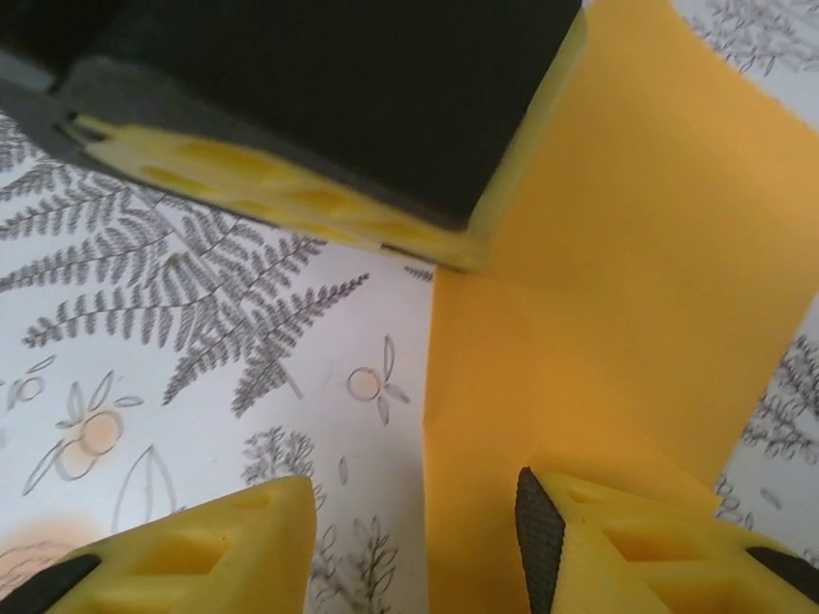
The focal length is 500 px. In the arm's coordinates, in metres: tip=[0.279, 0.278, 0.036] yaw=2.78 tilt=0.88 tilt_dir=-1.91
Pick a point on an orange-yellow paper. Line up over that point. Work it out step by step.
Orange-yellow paper: at (609, 354)
Going straight down, the gripper lands at: (421, 504)
Error right in the image ≈ 0.046 m
Error up in the image ≈ 0.033 m
Image right, in the arm's axes = (cos(yaw), sin(yaw)) = (cos(2.78), sin(2.78)) = (-0.935, 0.354)
Image up, in the arm's axes = (-sin(yaw), cos(yaw)) = (-0.354, -0.935)
Move = error right × image right + error up × image up = 0.046 × (-0.935, 0.354) + 0.033 × (-0.354, -0.935) = (-0.055, -0.015) m
Goal = tip + move = (0.279, 0.278) + (-0.055, -0.015) = (0.224, 0.263) m
Length of the move = √((-0.055)² + (-0.015)²) = 0.057 m
Lined up before the move (within 0.02 m)? 0.057 ≥ 0.02, so no
